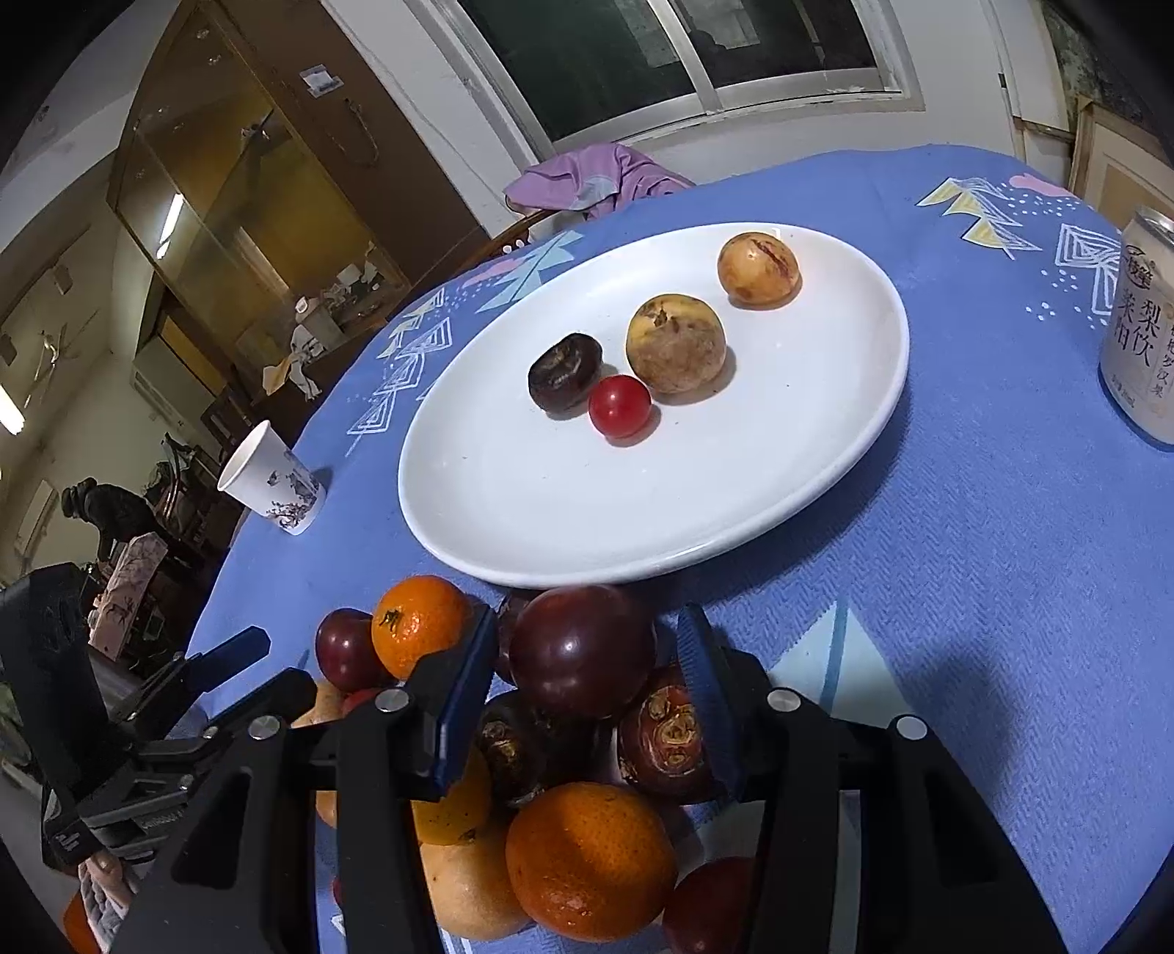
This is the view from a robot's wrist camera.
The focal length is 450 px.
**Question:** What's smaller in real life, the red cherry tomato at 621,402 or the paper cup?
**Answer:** the red cherry tomato

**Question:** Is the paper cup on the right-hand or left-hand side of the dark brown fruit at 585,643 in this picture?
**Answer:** left

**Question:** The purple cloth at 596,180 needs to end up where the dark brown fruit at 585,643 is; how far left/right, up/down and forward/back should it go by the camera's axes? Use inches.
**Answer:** left by 0.6 inches, down by 29.0 inches, back by 27.9 inches

